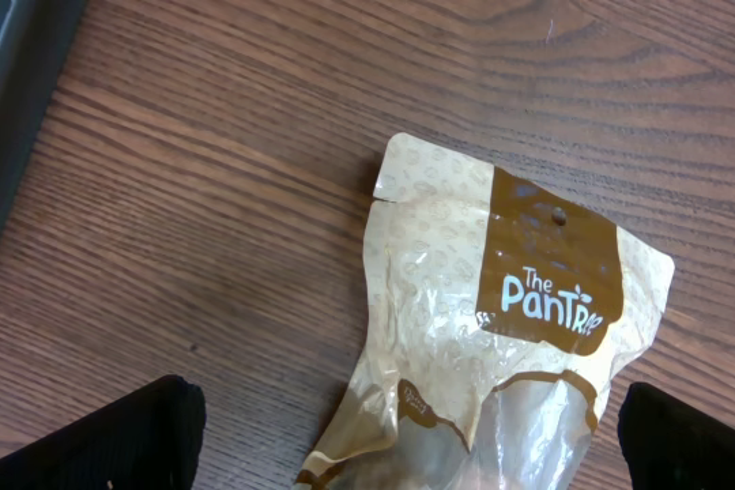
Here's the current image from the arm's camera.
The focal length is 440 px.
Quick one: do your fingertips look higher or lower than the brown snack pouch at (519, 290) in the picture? Lower
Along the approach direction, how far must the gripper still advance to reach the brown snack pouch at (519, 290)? Approximately 6 cm
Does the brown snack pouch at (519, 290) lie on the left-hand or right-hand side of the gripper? Right
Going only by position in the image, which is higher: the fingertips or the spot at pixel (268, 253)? The spot at pixel (268, 253)
